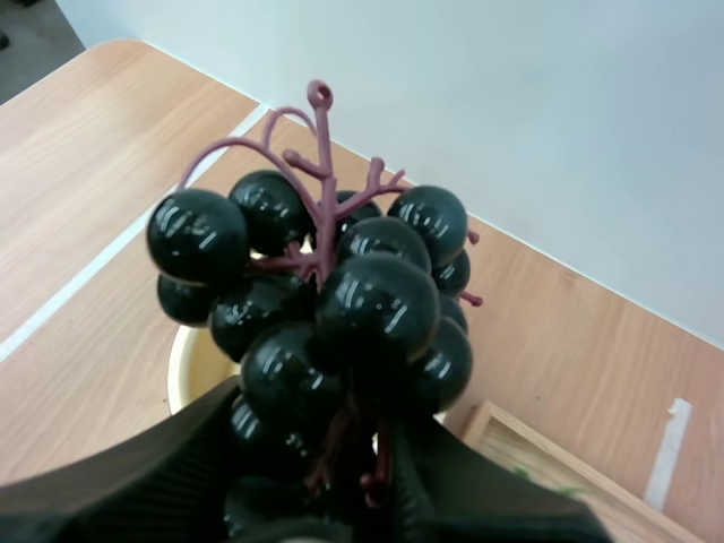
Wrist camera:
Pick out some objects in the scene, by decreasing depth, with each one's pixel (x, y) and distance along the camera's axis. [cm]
wooden tray: [492, 431], 30.3 cm
yellow bowl: [197, 365], 26.5 cm

